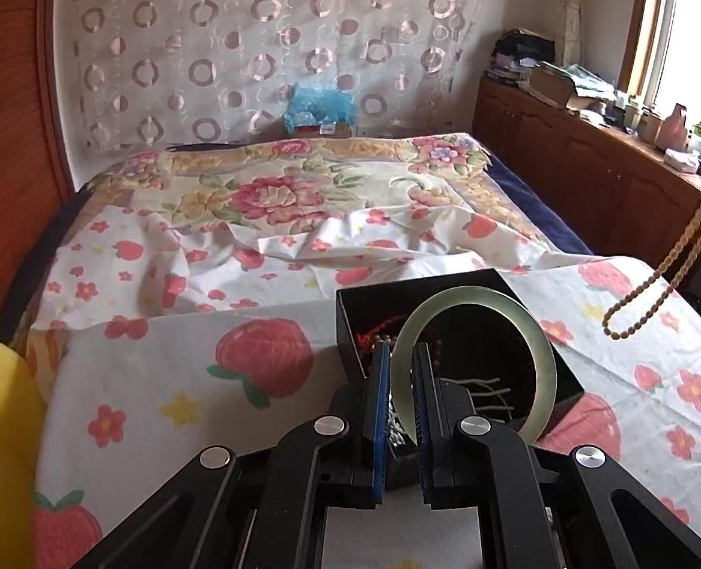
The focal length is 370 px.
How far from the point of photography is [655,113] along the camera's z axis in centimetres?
112.0

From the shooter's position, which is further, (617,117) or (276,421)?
(617,117)

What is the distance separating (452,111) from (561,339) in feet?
6.866

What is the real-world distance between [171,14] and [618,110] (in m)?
2.300

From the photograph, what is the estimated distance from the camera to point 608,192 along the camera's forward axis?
4.037ft

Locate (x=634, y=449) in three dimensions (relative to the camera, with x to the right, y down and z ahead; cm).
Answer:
(21.4, 13.6, 20.4)

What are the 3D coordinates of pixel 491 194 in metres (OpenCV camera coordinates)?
(0.451, -0.290, 1.109)

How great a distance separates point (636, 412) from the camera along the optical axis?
0.751 ft

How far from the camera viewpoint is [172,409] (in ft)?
0.778

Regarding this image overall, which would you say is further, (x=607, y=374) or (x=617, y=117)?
(x=617, y=117)

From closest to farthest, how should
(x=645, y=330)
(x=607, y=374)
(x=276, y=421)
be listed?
(x=276, y=421)
(x=607, y=374)
(x=645, y=330)

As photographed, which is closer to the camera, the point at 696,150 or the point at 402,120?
the point at 696,150

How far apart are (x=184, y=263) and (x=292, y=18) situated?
1516 mm

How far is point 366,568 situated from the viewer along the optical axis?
0.540 ft

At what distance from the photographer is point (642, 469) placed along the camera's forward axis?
189mm

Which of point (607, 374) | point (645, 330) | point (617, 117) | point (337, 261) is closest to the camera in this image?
point (607, 374)

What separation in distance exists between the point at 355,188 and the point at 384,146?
32.1 centimetres

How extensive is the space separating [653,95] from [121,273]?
94.11 inches

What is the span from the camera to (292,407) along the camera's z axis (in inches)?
9.72

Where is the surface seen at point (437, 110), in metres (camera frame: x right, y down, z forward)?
(0.500, -1.043, 1.992)

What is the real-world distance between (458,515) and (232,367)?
0.624 feet

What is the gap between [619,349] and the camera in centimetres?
28.3

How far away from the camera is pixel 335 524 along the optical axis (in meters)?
0.185
